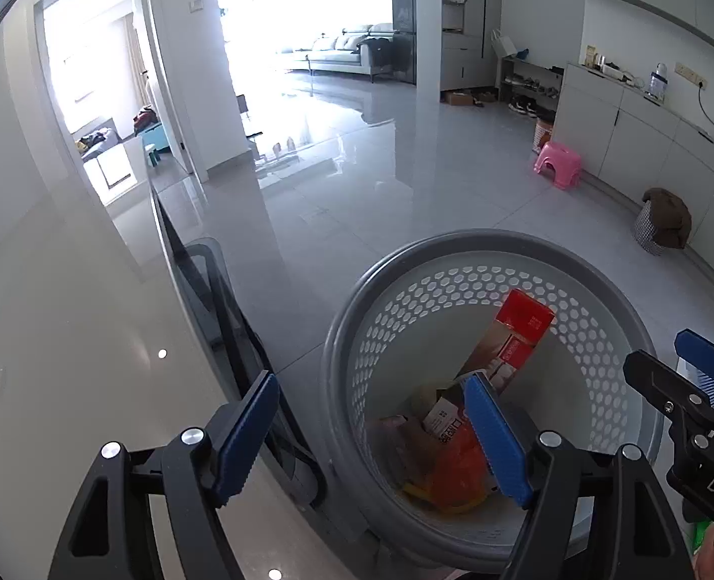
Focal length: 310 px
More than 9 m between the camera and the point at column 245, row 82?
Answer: nope
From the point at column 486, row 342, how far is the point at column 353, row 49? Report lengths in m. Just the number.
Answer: 4.86
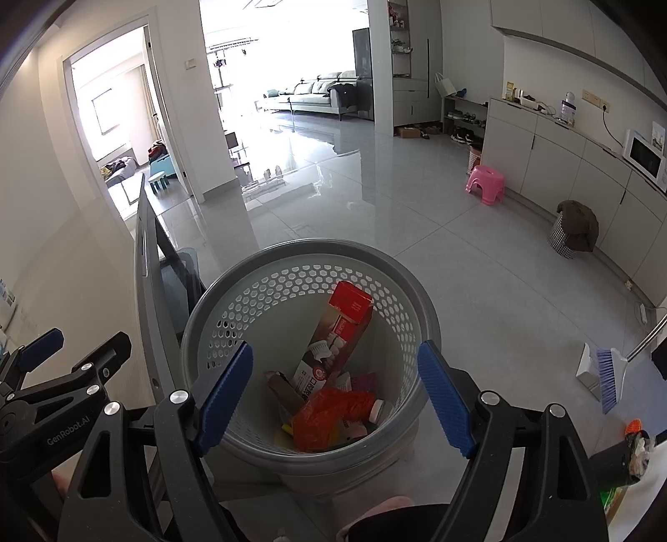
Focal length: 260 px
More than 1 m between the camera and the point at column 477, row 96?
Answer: yep
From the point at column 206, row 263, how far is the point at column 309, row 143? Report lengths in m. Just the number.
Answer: 2.24
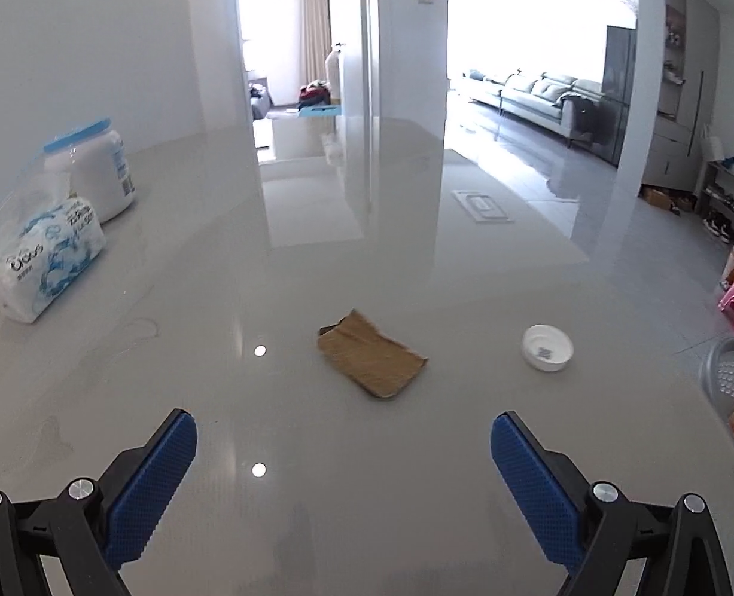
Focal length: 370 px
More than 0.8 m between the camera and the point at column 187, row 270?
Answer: nope
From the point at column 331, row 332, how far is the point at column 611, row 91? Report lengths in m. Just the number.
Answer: 4.62
